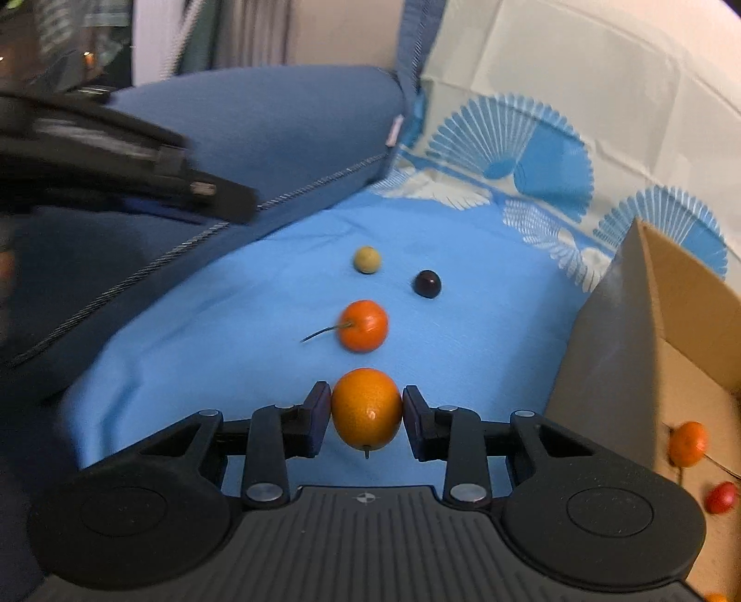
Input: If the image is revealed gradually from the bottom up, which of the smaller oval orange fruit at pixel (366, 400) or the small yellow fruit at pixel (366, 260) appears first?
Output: the smaller oval orange fruit
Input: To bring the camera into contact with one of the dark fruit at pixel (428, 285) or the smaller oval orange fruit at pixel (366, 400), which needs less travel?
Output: the smaller oval orange fruit
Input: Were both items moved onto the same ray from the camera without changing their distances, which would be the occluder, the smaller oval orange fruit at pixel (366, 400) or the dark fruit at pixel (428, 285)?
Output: the smaller oval orange fruit
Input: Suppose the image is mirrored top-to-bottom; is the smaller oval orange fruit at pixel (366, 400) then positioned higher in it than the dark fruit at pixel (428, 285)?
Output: yes
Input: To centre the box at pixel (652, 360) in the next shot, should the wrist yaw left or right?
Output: right
